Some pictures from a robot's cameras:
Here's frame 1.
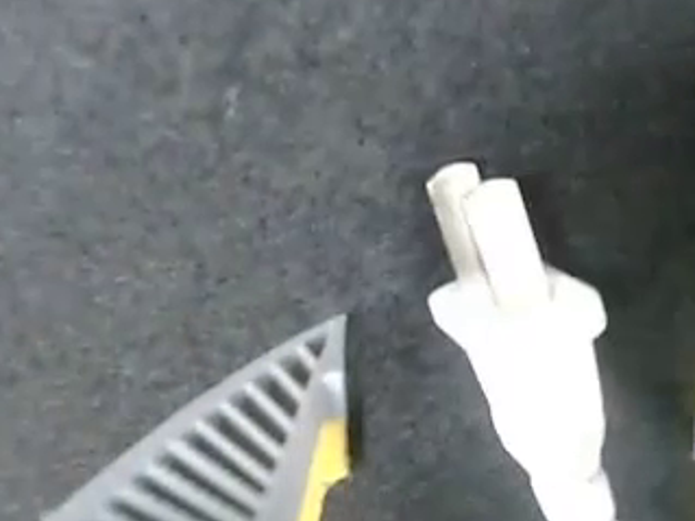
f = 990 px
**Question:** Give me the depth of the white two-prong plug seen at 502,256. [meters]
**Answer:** 0.115 metres

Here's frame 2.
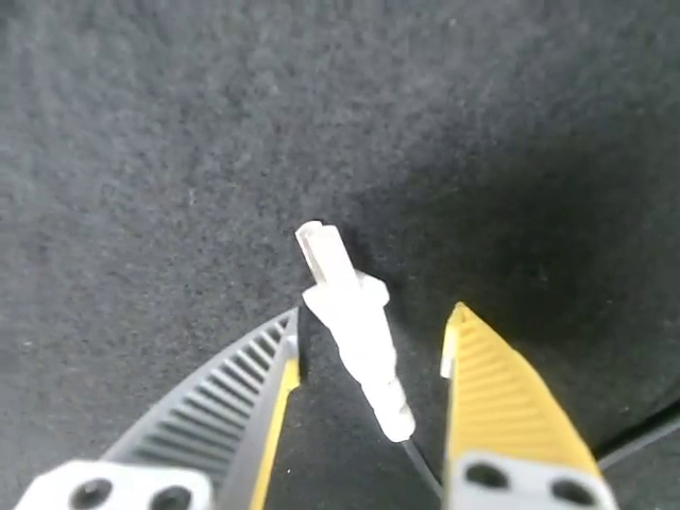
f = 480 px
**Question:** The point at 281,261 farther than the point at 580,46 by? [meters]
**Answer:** 0.031 metres

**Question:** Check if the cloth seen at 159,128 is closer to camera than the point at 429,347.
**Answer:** Yes

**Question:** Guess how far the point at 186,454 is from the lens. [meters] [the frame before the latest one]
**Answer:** 0.102 metres

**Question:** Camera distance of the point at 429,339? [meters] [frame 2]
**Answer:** 0.128 metres

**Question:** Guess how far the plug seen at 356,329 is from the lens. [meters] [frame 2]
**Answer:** 0.113 metres

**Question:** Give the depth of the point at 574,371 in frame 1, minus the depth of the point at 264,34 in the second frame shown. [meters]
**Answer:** 0.026 metres

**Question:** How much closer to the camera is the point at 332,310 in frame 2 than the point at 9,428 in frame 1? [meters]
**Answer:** 0.048 metres

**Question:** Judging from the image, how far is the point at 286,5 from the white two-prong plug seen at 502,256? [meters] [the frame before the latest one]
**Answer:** 0.038 metres

